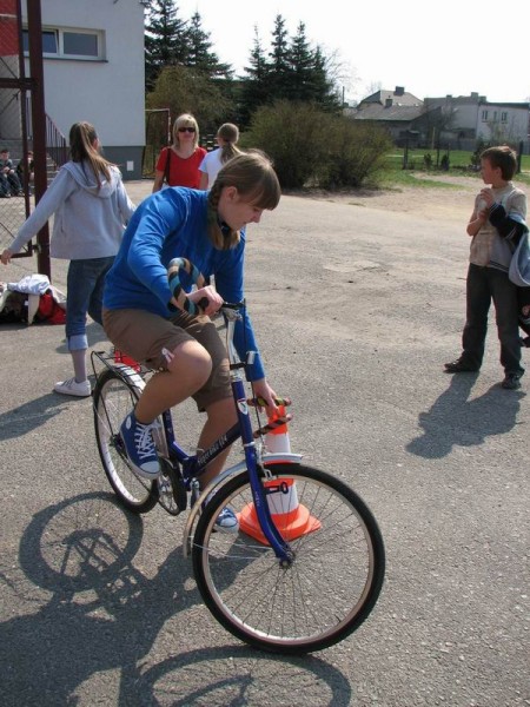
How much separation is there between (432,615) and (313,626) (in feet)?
1.73

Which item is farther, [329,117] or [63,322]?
[329,117]

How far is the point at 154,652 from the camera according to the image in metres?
2.87

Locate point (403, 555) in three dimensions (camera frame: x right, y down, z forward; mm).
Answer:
(661, 964, 3598)

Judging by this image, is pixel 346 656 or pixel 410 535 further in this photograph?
pixel 410 535

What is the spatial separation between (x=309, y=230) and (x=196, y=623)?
12.8 m

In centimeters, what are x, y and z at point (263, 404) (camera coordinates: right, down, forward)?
(-1, 21, 312)

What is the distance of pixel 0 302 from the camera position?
7.29 metres

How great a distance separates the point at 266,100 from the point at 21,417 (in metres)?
45.2

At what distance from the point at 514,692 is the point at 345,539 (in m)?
0.81

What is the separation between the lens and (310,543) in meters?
3.09

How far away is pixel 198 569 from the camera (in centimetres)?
286

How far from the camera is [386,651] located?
2908 millimetres

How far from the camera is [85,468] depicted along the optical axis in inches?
174

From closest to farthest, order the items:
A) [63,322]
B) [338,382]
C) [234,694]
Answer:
[234,694]
[338,382]
[63,322]

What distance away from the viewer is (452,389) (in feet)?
19.7

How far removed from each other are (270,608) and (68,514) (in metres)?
1.33

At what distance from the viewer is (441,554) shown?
143 inches

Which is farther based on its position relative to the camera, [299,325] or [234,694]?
[299,325]

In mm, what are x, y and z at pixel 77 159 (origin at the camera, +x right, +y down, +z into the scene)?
(-1364, -1407, 5473)

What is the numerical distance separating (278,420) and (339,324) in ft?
16.7

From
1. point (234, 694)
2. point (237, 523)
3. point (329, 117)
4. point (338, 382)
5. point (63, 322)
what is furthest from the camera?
point (329, 117)

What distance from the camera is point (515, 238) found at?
5922 millimetres
